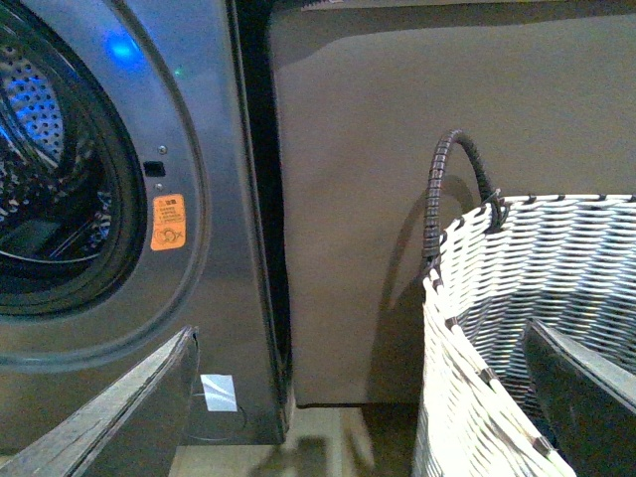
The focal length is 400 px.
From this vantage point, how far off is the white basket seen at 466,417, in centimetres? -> Looks like 22.1 centimetres.
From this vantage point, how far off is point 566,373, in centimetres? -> Looks like 8.2 centimetres.
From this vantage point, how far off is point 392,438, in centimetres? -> Looks like 58.9 centimetres.
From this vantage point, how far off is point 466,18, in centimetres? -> Looks like 32.3 centimetres.
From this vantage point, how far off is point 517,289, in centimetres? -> Looks like 45.0 centimetres.
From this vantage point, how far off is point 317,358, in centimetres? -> Looks like 53.8 centimetres.
